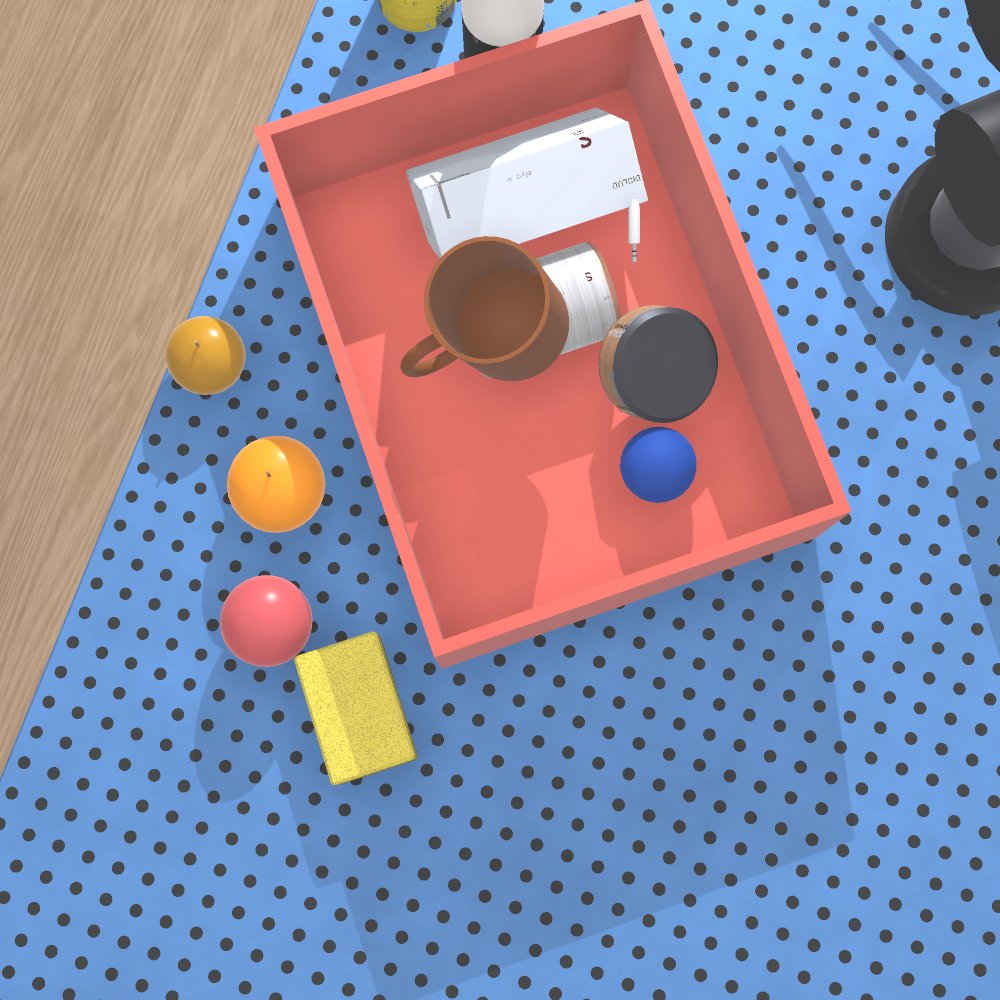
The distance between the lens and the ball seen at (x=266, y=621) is 104.8 centimeters.
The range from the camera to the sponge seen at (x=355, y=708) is 106.3 centimeters.
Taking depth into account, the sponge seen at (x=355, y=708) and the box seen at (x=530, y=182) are 39.9 centimeters apart.
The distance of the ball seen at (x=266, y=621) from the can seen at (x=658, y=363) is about 33.8 centimeters.
